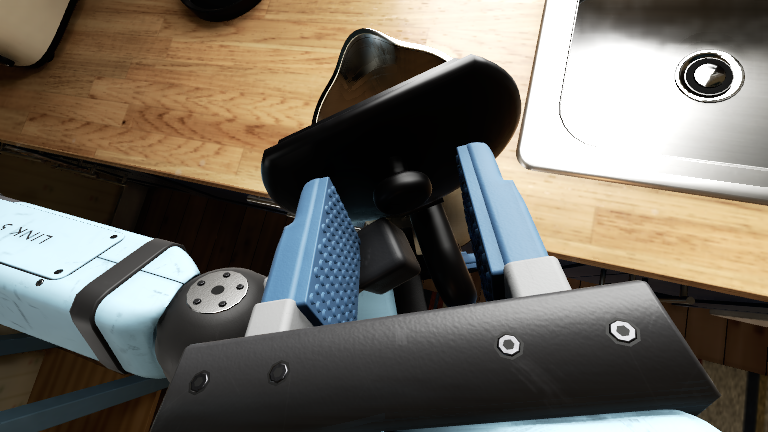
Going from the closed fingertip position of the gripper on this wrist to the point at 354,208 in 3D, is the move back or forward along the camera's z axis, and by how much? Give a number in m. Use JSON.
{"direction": "forward", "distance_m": 0.042}

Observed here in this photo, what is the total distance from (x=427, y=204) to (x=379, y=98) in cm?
10.2

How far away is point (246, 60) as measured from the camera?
1.728 feet

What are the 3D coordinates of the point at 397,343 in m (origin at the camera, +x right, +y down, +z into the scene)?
(0.003, 0.024, 0.064)

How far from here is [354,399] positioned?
0.059 meters

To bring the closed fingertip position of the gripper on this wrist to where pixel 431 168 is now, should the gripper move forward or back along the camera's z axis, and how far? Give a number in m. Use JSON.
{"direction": "forward", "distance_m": 0.025}

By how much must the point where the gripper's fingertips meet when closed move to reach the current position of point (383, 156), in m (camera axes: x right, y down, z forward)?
(-0.007, -0.018, 0.006)

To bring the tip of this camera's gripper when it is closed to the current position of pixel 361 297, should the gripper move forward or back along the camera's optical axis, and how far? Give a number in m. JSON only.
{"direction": "forward", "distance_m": 0.081}

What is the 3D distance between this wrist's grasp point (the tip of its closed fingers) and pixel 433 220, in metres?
0.093

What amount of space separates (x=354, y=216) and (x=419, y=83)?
0.087m

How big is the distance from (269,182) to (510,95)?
3.98 inches

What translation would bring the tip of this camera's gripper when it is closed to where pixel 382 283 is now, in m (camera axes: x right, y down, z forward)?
(-0.008, 0.034, 0.011)

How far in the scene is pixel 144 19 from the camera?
59.5 centimetres

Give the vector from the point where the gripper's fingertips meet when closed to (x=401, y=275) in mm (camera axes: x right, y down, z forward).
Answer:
(0, 31, 12)

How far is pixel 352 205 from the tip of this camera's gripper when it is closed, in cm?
4.4

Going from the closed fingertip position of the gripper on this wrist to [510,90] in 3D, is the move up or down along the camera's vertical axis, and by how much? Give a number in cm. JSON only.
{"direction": "up", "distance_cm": 4.2}

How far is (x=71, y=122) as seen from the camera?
58.6 cm

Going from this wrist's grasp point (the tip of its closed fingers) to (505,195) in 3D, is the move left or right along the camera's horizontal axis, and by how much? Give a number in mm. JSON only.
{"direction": "right", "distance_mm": 25}

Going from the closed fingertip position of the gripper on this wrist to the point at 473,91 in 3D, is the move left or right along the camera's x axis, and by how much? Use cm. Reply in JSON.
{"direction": "right", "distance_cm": 2.4}

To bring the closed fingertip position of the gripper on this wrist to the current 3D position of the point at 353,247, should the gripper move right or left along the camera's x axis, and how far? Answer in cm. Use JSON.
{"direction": "left", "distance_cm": 1.9}
